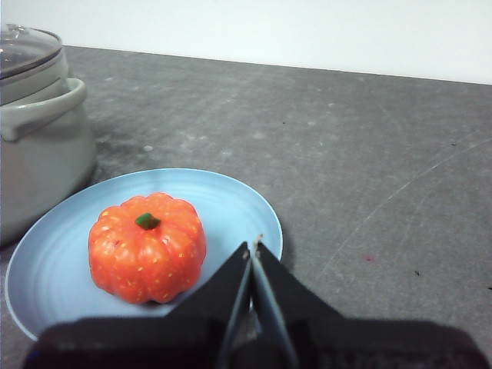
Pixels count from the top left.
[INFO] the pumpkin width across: 7.5 cm
